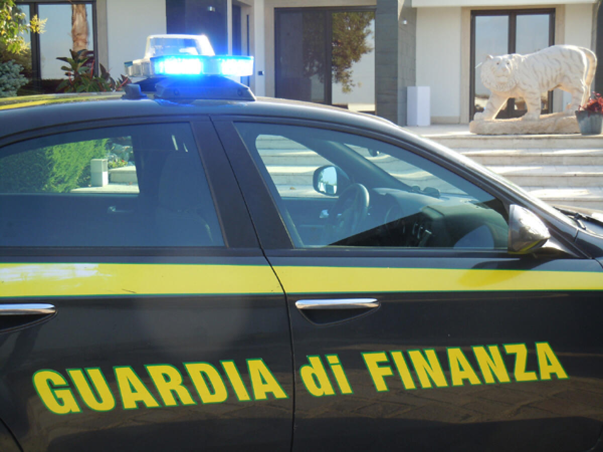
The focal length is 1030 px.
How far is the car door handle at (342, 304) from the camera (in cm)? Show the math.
Edge pixels: (294, 304), (379, 303)
True size ≈ 24.6 cm
Apparent size = sqrt((379 - 294)^2 + (304 - 303)^2) = 85 px
Depth = focal length * true size / apparent size = 1030 * 24.6 / 85 = 298.1 cm
